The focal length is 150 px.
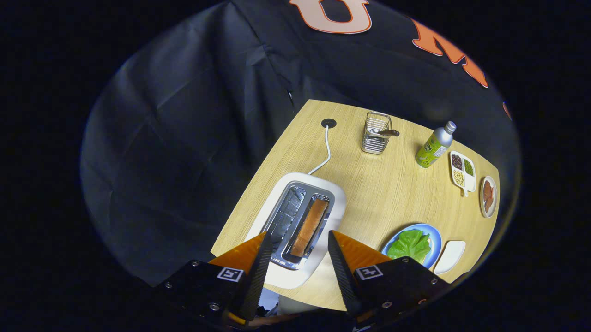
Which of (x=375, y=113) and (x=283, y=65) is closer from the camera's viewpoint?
(x=375, y=113)

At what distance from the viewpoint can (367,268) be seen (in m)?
0.066

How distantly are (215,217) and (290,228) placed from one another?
0.678m

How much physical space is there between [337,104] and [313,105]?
109 millimetres

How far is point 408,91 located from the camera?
415 millimetres

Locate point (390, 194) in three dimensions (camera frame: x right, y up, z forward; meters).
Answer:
(0.251, -0.073, 0.363)

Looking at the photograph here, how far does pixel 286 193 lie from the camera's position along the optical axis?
24.9 cm

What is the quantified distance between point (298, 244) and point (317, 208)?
0.071 meters

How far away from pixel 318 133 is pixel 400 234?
448 millimetres

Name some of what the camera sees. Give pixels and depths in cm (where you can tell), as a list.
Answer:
- white cord (328,157)
- divided white dish (462,171)
- green bottle (434,146)
- wooden table (383,189): 37.6 cm
- blue plate (436,240)
- small white tray (450,256)

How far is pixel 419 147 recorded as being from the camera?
0.409 m

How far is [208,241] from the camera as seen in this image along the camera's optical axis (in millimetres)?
657

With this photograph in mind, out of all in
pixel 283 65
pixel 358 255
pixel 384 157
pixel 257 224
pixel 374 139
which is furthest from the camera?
pixel 283 65

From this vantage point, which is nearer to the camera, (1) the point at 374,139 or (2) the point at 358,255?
(2) the point at 358,255

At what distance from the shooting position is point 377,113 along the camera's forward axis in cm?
38.9

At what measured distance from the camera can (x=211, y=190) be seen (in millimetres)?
664

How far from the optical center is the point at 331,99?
77.3 cm

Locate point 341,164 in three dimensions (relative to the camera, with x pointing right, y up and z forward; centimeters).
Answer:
(12.5, 2.4, 44.2)
